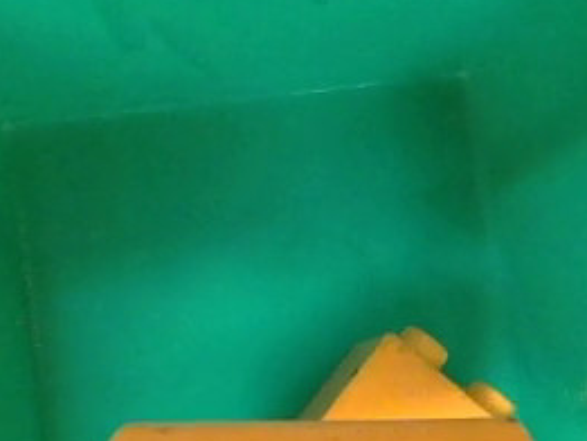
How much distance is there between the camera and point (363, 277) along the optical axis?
185 mm

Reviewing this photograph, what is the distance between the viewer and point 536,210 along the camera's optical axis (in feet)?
0.54

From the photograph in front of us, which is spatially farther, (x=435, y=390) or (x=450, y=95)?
(x=450, y=95)

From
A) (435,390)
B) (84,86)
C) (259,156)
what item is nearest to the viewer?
(435,390)

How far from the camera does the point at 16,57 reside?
15.0 centimetres

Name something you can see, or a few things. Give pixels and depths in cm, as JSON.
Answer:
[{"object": "green bin", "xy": [237, 1], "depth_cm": 14.2}]

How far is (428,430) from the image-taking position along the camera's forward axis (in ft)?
0.21

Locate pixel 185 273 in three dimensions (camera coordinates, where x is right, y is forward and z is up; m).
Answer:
(-0.022, 0.182, -0.011)

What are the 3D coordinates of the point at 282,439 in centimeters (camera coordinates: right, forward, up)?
(-0.1, 6.3, -1.6)

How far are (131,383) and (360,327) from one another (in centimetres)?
4.9

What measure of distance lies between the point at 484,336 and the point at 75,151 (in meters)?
0.09

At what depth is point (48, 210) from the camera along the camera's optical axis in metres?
0.18

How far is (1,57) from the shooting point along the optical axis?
0.487 ft

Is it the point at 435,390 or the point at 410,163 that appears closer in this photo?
the point at 435,390

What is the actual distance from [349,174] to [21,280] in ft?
0.23

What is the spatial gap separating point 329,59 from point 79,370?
3.12 inches

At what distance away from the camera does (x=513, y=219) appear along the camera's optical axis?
0.17 meters

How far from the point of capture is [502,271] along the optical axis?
18.4 centimetres
